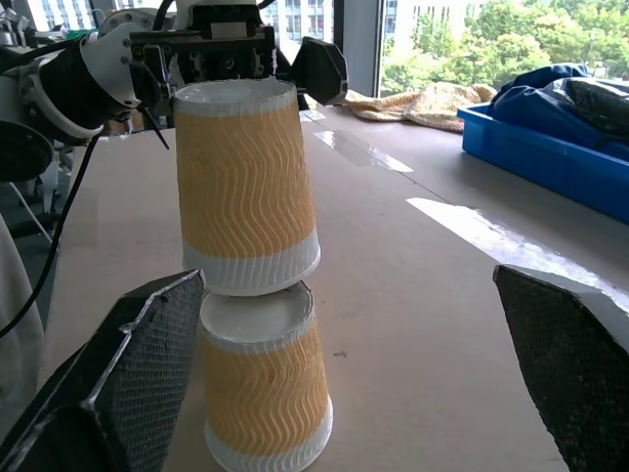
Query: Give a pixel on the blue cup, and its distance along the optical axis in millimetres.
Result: No blue cup in this image.
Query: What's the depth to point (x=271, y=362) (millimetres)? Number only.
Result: 169
